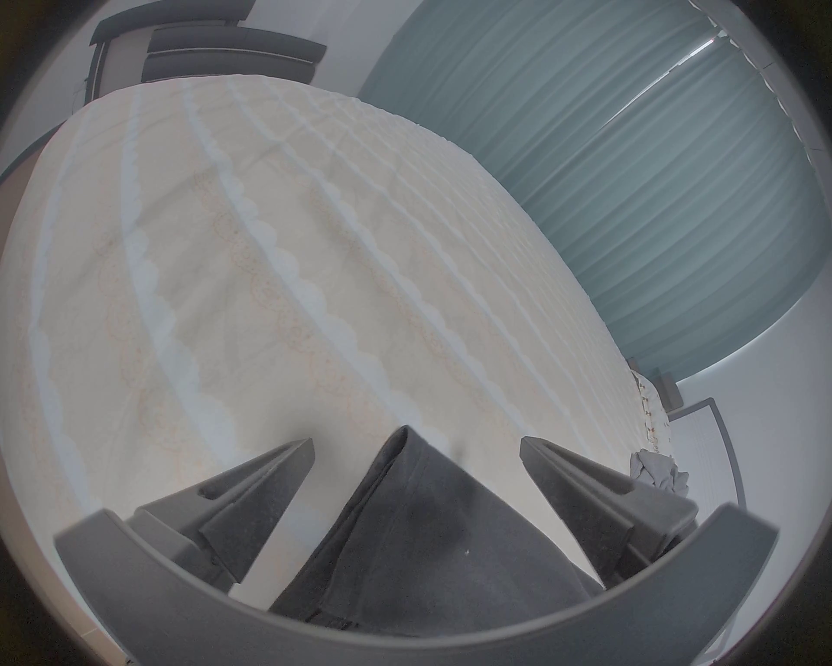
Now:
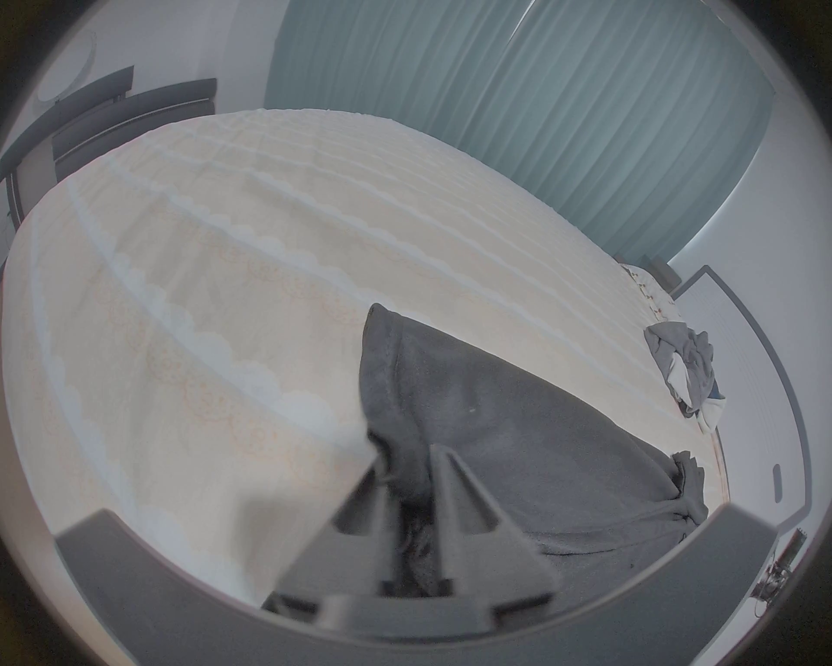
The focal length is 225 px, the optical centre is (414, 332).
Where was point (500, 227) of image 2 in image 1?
[541, 322]
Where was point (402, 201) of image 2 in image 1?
[461, 271]
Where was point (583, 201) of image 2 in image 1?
[619, 298]
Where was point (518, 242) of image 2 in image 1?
[553, 343]
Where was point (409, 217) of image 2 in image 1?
[463, 296]
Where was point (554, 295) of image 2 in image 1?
[567, 414]
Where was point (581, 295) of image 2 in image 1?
[590, 413]
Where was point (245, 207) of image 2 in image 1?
[298, 228]
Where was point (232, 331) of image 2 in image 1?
[242, 408]
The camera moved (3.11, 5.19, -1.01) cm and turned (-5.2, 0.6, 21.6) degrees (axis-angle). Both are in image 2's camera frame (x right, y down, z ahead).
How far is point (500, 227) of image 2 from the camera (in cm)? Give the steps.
Match in image 1: (541, 322)
Lens distortion: too large to triangulate
Depth: about 32.2 cm
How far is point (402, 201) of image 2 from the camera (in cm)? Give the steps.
Match in image 1: (461, 271)
Lens distortion: too large to triangulate
Depth: about 24.2 cm
